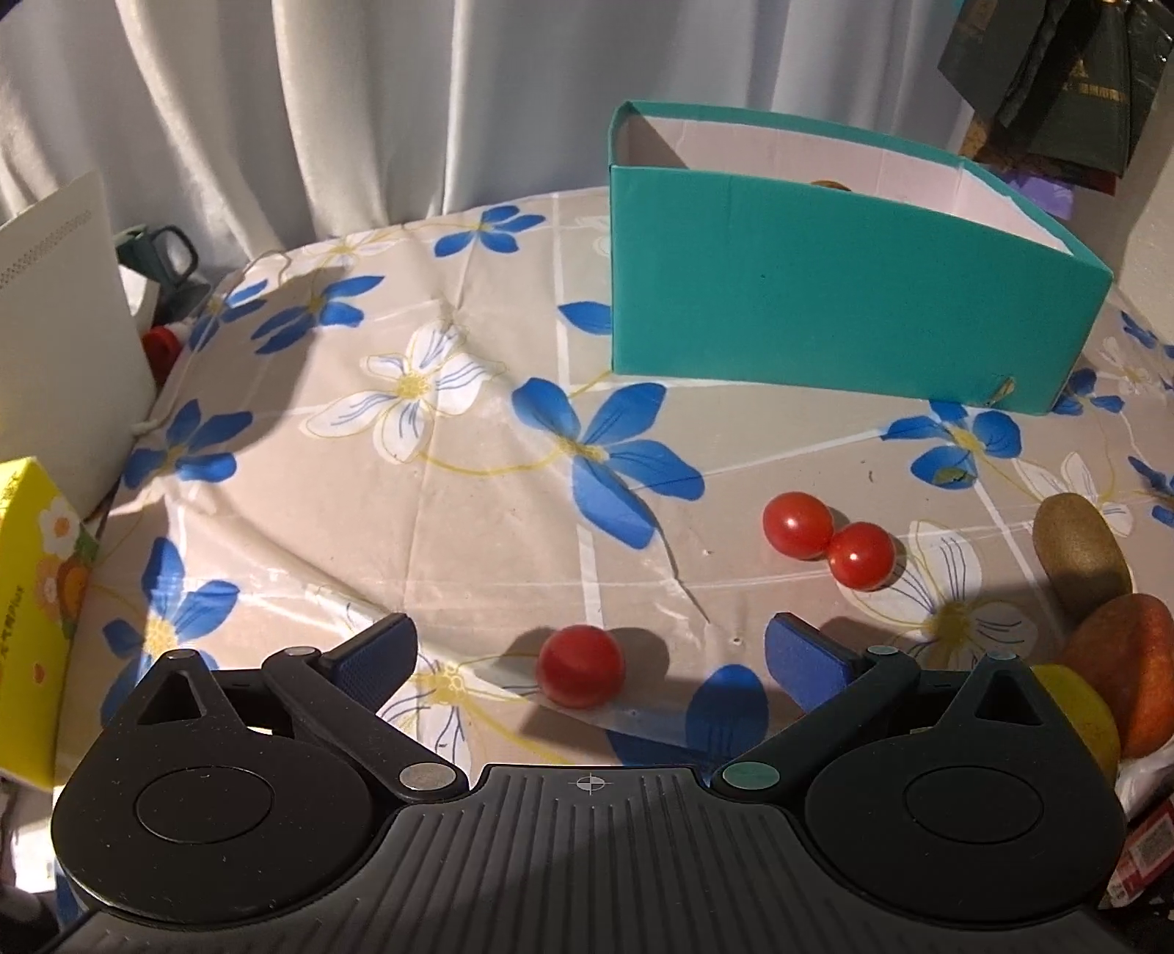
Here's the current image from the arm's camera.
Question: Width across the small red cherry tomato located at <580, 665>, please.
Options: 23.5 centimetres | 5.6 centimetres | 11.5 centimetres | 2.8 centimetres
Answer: 2.8 centimetres

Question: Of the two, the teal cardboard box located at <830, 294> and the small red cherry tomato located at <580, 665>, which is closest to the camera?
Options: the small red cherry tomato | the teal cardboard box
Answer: the small red cherry tomato

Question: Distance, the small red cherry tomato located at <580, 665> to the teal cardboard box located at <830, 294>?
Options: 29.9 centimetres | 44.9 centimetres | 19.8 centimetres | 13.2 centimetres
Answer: 19.8 centimetres

